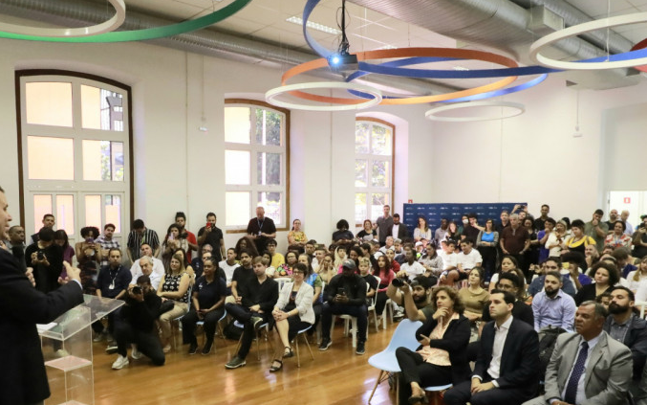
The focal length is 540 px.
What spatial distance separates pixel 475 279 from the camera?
5.50 meters

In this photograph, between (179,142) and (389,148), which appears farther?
(389,148)

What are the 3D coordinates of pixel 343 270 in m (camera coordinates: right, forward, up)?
(0.23, 6.84, -0.86)

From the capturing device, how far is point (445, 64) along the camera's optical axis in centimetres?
1242

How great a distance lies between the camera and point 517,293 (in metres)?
5.22

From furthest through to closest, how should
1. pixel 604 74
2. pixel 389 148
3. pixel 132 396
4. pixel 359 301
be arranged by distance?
pixel 389 148 > pixel 604 74 > pixel 359 301 > pixel 132 396

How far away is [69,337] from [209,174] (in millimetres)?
8167

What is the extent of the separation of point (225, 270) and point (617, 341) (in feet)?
17.4

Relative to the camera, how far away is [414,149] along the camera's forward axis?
589 inches

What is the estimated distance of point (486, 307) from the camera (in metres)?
5.00

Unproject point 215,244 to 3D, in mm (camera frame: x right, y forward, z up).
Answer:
(-1891, 9245, -736)

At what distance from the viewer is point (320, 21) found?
9240 millimetres

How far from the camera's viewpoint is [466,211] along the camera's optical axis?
1390cm

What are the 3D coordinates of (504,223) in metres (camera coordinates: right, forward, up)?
(3.41, 10.92, -0.44)

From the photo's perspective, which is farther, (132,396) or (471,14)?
(471,14)

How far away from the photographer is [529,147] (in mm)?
13475

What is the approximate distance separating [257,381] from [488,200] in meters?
10.2

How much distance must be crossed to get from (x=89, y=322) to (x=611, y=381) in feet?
10.0

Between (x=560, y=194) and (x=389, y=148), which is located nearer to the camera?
(x=560, y=194)

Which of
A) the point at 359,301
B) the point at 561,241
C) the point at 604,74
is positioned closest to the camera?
the point at 359,301

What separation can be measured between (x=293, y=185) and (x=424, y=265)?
4492 mm

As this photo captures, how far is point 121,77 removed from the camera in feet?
31.0

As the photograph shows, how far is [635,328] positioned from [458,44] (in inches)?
287
